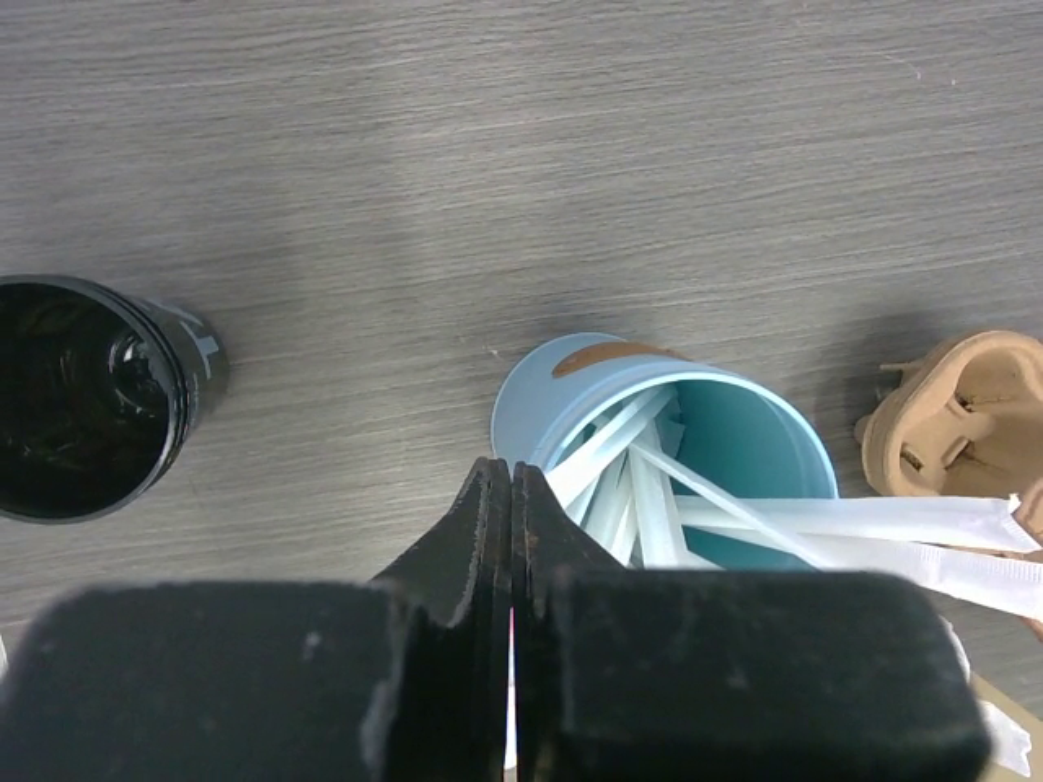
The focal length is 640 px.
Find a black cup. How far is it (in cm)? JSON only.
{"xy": [110, 375], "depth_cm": 30.2}
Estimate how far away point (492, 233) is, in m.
0.332
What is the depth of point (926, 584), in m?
0.174
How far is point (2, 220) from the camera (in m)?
0.305
